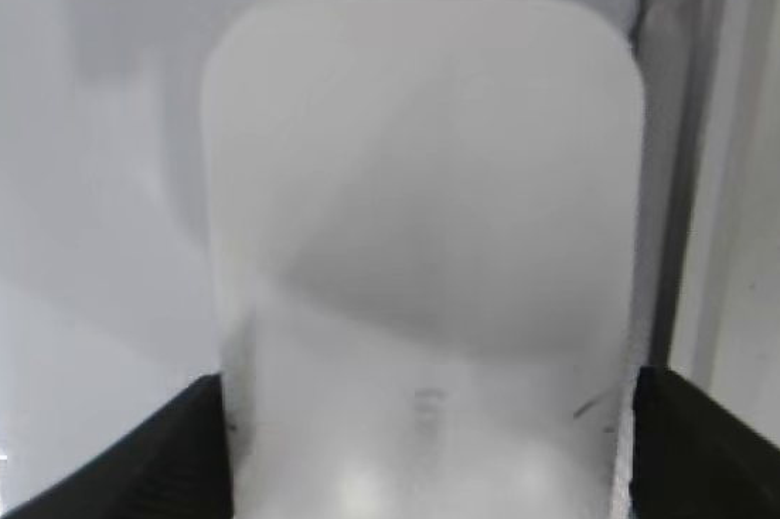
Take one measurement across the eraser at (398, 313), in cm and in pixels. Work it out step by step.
Actual span: about 6.1 cm
Opposite edges: (222, 313), (630, 313)
Apparent span = 630 - 222 = 408 px
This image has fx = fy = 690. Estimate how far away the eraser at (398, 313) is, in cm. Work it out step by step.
Distance = focal length * actual span / apparent span = 690 * 6.1 / 408 = 10.3 cm
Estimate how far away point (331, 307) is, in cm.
10.4
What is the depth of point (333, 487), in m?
0.11
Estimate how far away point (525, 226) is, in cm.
10.0
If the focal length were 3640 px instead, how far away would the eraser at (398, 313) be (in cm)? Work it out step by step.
Distance = focal length * actual span / apparent span = 3640 * 6.1 / 408 = 54.4 cm
